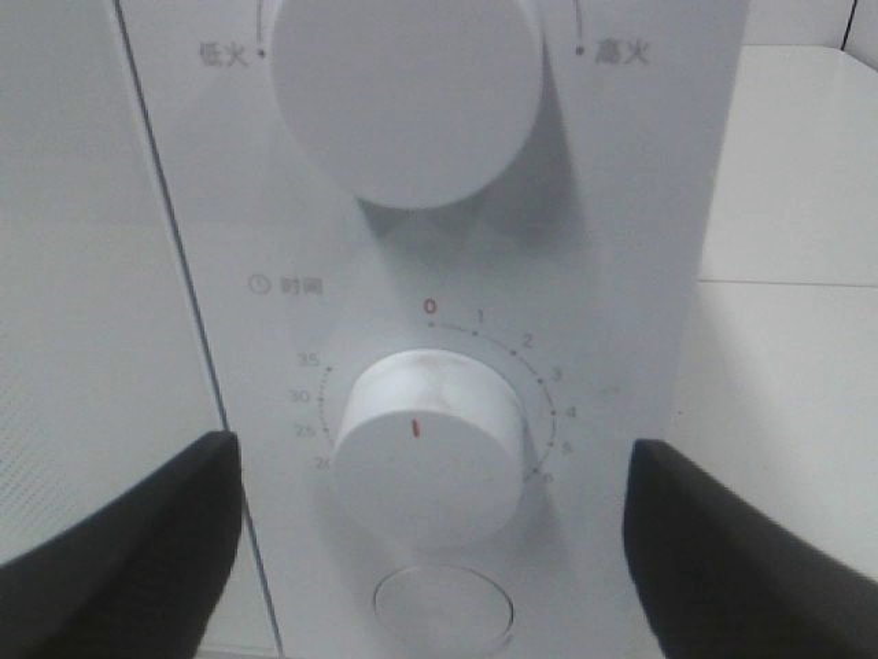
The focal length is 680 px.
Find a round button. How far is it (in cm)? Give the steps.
Pixel: (442, 604)
Endpoints: (376, 611), (513, 611)
Apparent span = 513 - 376 = 137 px
Physical span ~ 3.4 cm
Distance from the camera = focal length * physical span / apparent span = 680 * 3.4 / 137 = 16.9 cm
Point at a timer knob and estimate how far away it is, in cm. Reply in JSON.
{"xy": [430, 445], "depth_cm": 12.1}
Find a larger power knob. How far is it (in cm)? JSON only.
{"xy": [406, 81], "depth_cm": 8.7}
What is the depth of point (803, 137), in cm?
52.5
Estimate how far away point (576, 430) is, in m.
0.136
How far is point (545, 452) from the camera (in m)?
0.140
